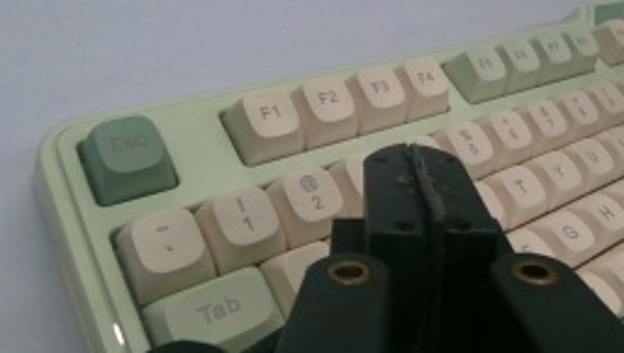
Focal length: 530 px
Could you tell me how far apart the keyboard at <262, 120> and the point at <62, 49> really are? No need to be exact. Reply in plain English.
Straight-line distance, the keyboard at <262, 120> to the point at <62, 49>: 10 cm.
Which object lies further away from the lens, the keyboard at <262, 120> or the point at <447, 237>? Use a full sentence.
Ranking the keyboard at <262, 120> and the point at <447, 237> by depth, the farther comes out as the keyboard at <262, 120>.
What's the depth of the point at <305, 307> in this frame? No need to be exact. Use a full sentence.
From the lens, the point at <305, 307> is about 6 cm away.
Tell me how far into the scene the point at <576, 237> sits, measured from the camera. No need to be exact. Use a full sentence.
Looking through the camera, the point at <576, 237> is about 15 cm away.
Tell me which of the point at <247, 344> and the point at <62, 49> sits nearer to the lens. Use a full sentence.
Between the point at <247, 344> and the point at <62, 49>, the lens is nearest to the point at <247, 344>.
Guess how far the point at <547, 110> is from the lens. No need to be exact. Use a full sentence.
The point at <547, 110> is at a depth of 18 cm.
